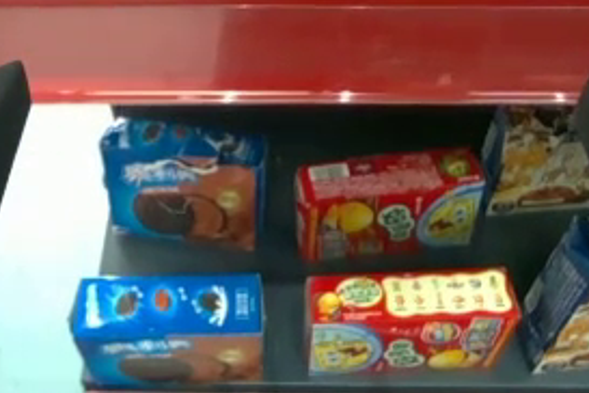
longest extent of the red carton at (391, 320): 14.5 cm
